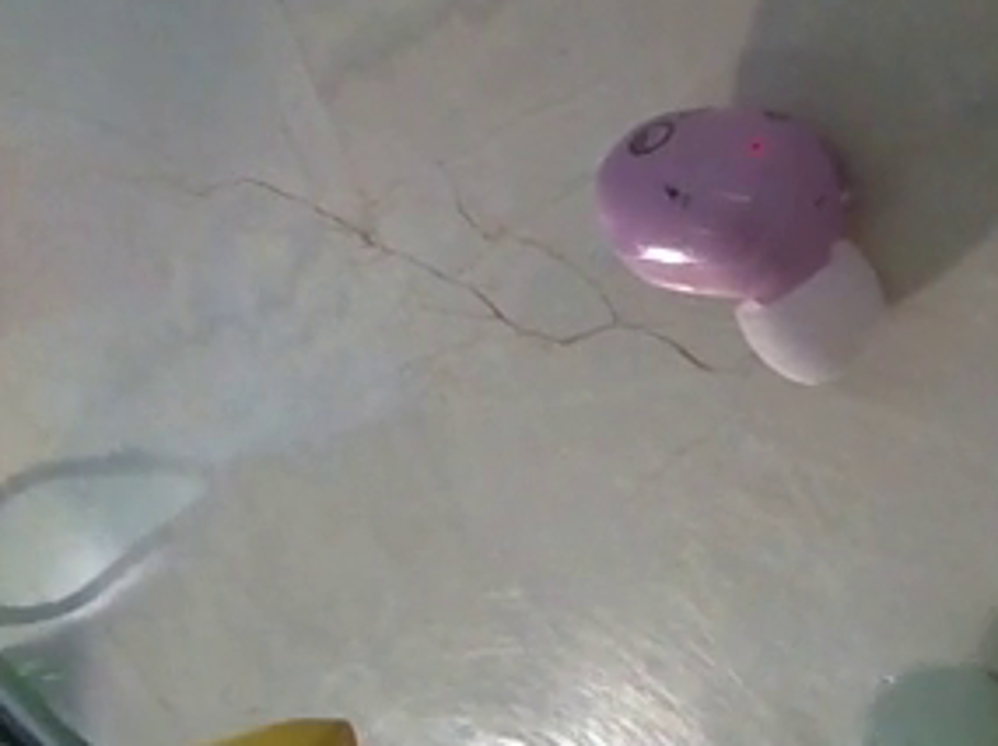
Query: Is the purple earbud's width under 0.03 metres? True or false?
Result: true
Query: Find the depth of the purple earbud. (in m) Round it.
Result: 0.11 metres
